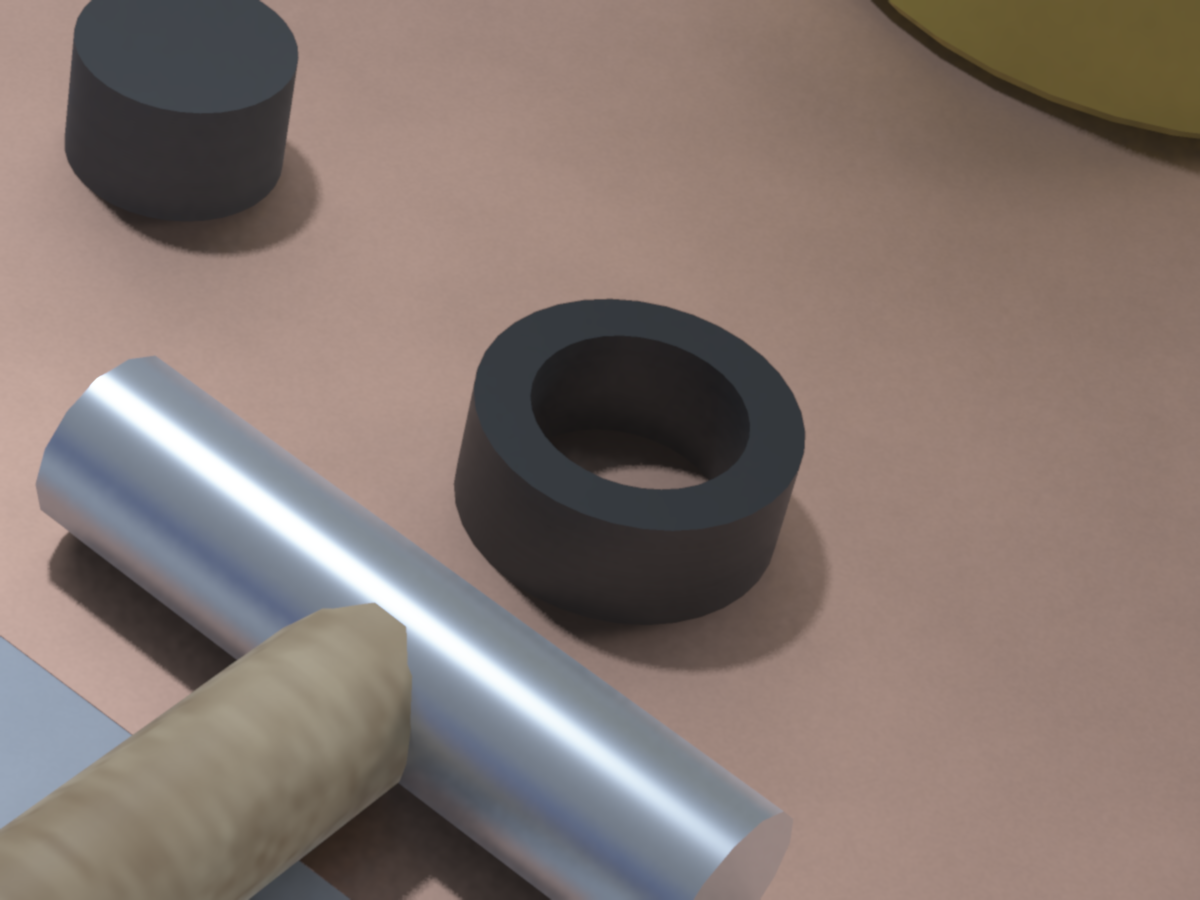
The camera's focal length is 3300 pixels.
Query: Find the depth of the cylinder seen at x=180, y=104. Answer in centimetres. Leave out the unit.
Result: 50.0
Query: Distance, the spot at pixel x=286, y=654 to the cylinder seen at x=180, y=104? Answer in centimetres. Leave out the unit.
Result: 11.6
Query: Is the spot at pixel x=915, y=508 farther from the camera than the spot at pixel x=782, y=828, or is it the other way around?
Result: spot at pixel x=915, y=508
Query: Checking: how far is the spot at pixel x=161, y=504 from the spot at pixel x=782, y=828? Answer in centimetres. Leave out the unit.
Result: 9.3
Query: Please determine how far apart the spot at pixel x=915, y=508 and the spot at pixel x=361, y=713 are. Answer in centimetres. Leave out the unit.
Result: 11.5
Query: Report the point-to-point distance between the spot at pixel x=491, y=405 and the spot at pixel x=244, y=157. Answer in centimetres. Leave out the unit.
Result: 7.0
